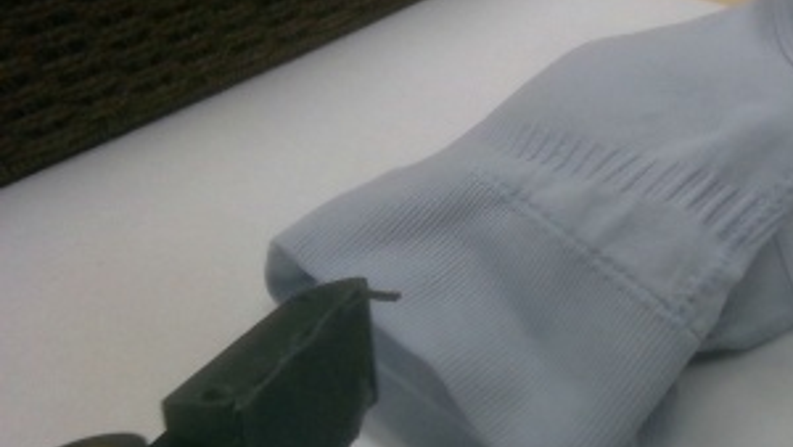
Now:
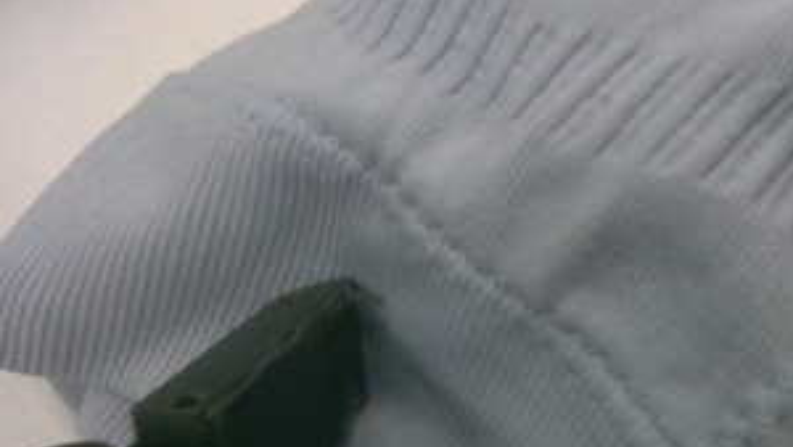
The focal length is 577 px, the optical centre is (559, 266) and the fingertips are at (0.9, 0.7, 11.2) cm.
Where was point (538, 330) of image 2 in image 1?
[592, 261]
